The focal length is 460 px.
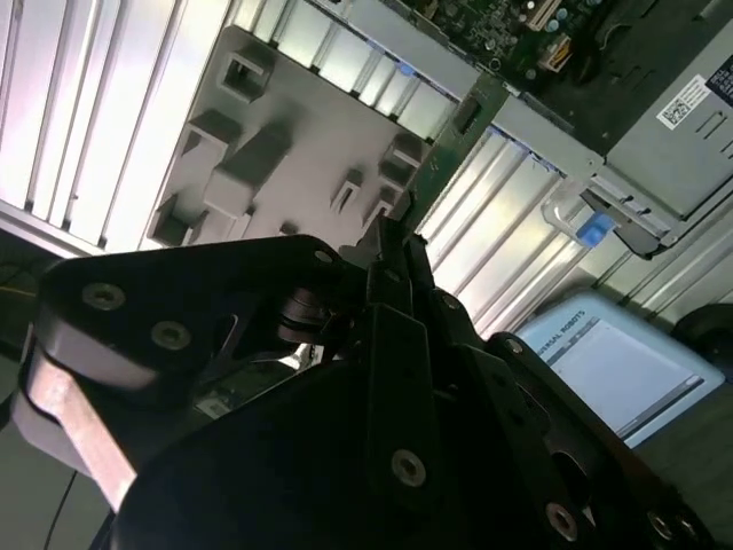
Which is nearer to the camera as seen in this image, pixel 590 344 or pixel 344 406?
pixel 344 406

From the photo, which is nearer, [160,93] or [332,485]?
[332,485]

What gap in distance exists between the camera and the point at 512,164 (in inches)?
16.60

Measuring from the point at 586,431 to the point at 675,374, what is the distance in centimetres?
50.2

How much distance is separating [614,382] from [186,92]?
53.8cm

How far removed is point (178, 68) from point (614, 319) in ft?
1.583

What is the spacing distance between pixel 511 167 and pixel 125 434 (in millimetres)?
414

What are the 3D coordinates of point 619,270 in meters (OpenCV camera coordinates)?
(0.266, -0.001, 0.471)

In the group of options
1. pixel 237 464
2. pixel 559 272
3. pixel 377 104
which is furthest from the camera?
pixel 559 272

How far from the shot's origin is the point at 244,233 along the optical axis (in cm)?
46.5

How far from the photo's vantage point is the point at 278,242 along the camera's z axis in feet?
0.371

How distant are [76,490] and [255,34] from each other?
1750 mm

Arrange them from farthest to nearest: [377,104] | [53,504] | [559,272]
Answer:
[53,504] → [559,272] → [377,104]

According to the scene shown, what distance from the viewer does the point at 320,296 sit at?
0.113 m

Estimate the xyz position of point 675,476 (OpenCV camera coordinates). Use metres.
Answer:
(1.339, 0.882, 1.934)

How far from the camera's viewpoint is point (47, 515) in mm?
1459

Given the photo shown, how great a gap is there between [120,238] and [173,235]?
0.086m

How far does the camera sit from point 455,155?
0.165m

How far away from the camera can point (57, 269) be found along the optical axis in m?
0.076

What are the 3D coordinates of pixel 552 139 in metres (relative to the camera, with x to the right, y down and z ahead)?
(0.101, -0.071, 0.243)

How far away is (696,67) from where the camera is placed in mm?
226

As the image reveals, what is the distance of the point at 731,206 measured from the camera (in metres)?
0.429

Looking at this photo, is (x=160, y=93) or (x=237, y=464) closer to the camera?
(x=237, y=464)
